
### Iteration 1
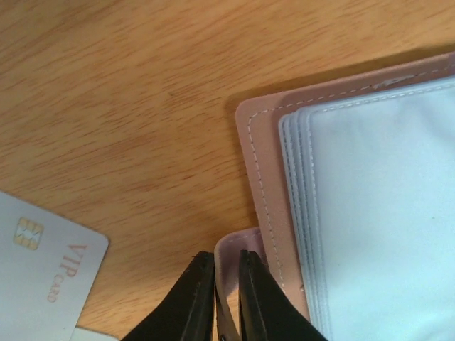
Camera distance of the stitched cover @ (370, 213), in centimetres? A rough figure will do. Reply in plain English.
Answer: Looking through the camera, the stitched cover @ (370, 213) is about 9cm away.
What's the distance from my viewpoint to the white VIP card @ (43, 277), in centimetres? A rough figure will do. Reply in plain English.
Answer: The distance between the lens and the white VIP card @ (43, 277) is 10cm.

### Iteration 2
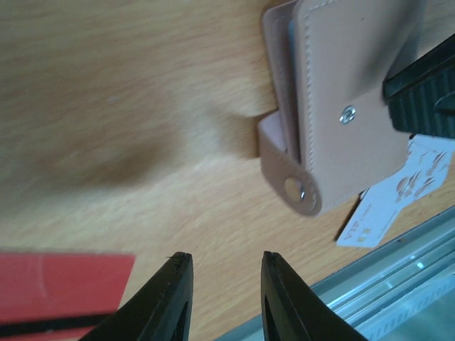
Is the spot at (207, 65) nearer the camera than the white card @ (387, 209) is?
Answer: Yes
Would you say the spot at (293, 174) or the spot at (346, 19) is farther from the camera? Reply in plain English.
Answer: In terms of distance to the camera, between the spot at (293, 174) and the spot at (346, 19) the larger belongs to the spot at (293, 174).

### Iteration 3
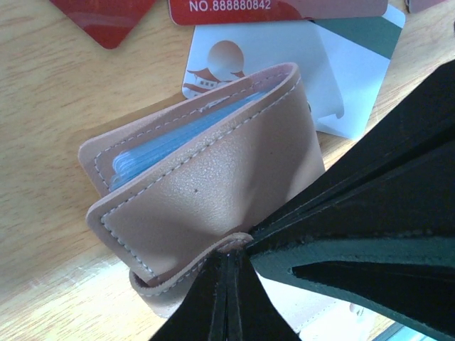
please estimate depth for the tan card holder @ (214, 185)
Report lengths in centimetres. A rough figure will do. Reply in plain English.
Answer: From the viewpoint of this photo, the tan card holder @ (214, 185) is 8cm away.
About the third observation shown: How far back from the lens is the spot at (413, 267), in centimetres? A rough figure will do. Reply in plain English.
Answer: Looking through the camera, the spot at (413, 267) is about 8cm away.
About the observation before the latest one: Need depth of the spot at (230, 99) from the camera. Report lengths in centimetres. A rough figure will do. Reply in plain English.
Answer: The camera sees the spot at (230, 99) at a depth of 12cm.
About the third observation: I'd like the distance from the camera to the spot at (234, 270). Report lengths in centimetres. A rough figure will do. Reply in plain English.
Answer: The distance from the camera to the spot at (234, 270) is 8cm.
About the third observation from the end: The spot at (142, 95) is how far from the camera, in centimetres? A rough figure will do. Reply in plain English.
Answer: The distance from the camera to the spot at (142, 95) is 8cm.
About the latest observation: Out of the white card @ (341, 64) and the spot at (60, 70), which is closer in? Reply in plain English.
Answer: Weighing the white card @ (341, 64) against the spot at (60, 70) for camera distance, the nearer is the spot at (60, 70).
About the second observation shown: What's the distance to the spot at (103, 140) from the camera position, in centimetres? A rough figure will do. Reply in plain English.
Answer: The spot at (103, 140) sits 10cm from the camera.
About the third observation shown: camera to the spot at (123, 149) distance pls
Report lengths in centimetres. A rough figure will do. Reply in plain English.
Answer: The camera is separated from the spot at (123, 149) by 8cm.
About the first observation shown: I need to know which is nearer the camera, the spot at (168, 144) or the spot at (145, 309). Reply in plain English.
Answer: Of the spot at (168, 144) and the spot at (145, 309), the camera is closer to the spot at (168, 144).
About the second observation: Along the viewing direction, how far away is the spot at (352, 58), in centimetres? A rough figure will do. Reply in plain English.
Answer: Along the camera's viewing axis, the spot at (352, 58) is 11cm out.
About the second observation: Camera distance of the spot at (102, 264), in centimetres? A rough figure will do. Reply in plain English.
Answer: The distance between the lens and the spot at (102, 264) is 13cm.
